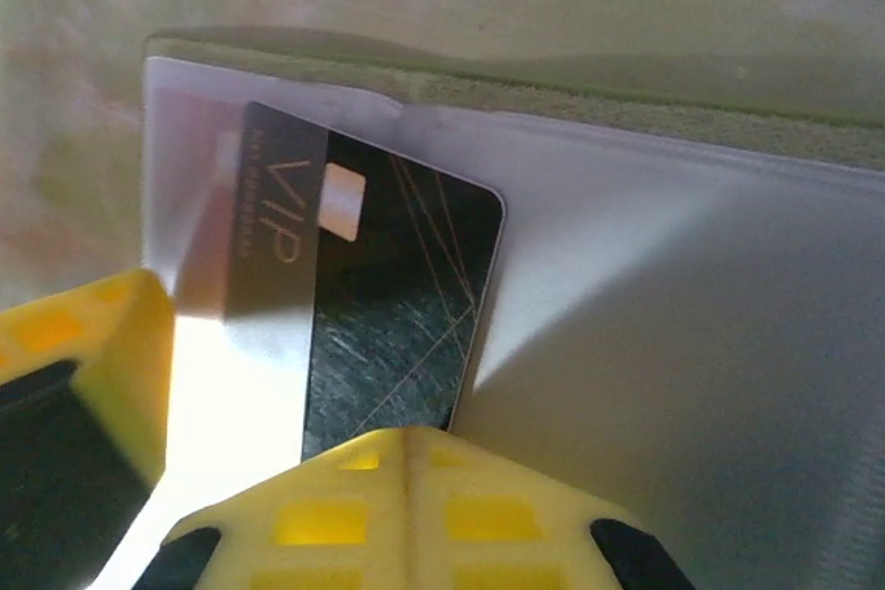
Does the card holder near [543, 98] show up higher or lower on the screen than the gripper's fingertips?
In the photo, the card holder near [543, 98] appears higher than the gripper's fingertips.
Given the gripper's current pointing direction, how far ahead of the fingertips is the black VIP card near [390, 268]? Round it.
0.02 m.
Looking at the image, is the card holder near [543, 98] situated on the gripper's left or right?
Going by the photo, right.
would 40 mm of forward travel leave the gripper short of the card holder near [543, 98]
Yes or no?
No.
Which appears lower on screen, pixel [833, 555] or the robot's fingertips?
In the picture, pixel [833, 555] appears lower than the robot's fingertips.
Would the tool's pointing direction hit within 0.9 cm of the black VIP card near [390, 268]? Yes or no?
No.
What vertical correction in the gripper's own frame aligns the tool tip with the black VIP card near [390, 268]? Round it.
It's 0.02 m up.
